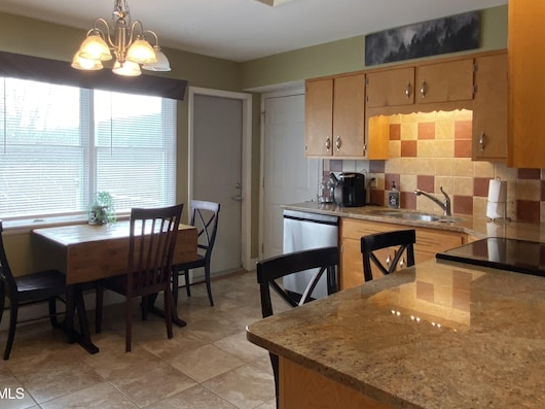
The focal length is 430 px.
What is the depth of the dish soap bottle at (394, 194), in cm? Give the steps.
Edge pixels: (393, 181), (393, 208)
True size ≈ 23.9 cm
Apparent size = 208 - 181 = 27 px
Distance from the camera = focal length * true size / apparent size = 430 * 23.9 / 27 = 380.6 cm
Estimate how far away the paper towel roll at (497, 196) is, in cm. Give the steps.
Edge pixels: (495, 178), (495, 220)
True size ≈ 29.8 cm
Apparent size = 220 - 178 = 42 px
Distance from the camera = focal length * true size / apparent size = 430 * 29.8 / 42 = 305.1 cm
